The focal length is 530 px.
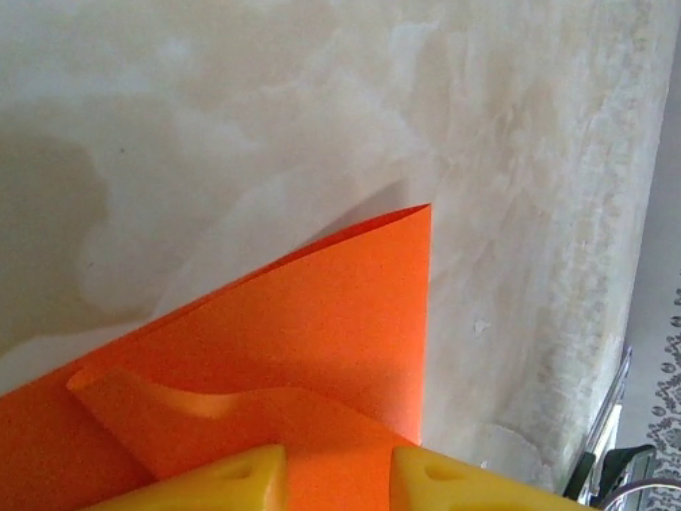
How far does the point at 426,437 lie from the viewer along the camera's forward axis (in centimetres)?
16.2

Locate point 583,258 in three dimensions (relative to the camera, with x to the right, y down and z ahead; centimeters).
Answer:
(14.2, 0.2, 31.3)

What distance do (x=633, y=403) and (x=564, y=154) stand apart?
54.6 cm

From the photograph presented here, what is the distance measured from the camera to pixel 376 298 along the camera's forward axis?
118mm

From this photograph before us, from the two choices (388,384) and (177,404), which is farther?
(388,384)

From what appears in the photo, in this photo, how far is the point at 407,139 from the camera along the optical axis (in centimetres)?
12.3

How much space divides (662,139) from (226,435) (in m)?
0.624

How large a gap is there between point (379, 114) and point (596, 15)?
0.619 feet

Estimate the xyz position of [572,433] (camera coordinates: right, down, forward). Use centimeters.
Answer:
(17.6, 13.5, 40.0)

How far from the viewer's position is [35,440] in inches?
2.45

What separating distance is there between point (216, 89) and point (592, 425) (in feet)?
1.703

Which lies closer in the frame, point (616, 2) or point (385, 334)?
point (385, 334)

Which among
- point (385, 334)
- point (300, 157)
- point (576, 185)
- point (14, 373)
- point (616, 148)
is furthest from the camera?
point (616, 148)

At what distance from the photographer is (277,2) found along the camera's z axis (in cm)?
8.4

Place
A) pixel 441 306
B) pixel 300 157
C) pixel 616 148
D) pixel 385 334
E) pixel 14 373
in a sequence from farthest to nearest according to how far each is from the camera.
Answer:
pixel 616 148, pixel 441 306, pixel 385 334, pixel 300 157, pixel 14 373

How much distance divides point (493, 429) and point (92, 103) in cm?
20.7

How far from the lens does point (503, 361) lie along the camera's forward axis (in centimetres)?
21.7

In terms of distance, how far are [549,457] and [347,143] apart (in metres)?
0.309

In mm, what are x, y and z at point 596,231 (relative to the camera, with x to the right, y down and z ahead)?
(160, -15, 334)

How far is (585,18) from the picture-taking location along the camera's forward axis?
0.756 ft

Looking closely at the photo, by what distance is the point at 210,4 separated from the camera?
0.074 metres

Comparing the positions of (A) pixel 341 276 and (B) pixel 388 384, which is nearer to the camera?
(A) pixel 341 276

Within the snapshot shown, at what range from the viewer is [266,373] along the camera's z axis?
0.094 m
